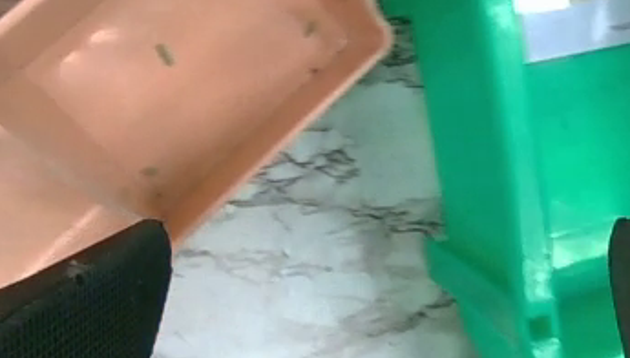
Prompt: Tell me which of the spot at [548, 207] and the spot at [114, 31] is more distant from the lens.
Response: the spot at [548, 207]

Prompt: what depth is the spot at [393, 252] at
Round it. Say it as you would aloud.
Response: twenty-seven centimetres

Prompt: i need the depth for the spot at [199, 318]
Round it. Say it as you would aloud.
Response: twenty-six centimetres

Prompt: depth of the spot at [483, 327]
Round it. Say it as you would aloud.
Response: twenty-five centimetres

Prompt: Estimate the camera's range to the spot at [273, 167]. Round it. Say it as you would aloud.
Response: twenty-six centimetres

